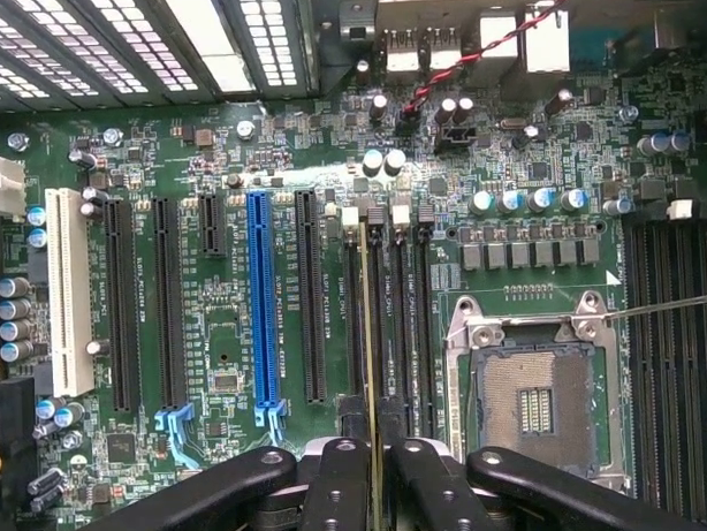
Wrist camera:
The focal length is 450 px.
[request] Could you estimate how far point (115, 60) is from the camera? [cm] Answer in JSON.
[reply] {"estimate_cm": 16.0}
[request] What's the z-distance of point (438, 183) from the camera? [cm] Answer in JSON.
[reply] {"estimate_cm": 20.1}
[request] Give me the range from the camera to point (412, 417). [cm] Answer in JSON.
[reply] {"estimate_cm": 19.6}
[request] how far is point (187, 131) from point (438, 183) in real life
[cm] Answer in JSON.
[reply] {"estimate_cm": 11.3}
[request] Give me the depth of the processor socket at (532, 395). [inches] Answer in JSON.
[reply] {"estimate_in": 7.8}
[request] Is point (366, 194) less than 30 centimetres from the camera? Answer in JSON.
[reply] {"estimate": true}
